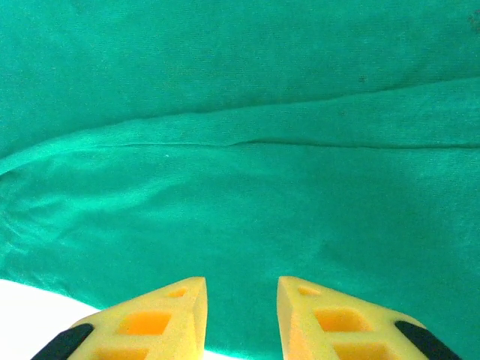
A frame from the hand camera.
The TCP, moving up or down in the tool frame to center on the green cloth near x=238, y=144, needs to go 3.1 cm up.
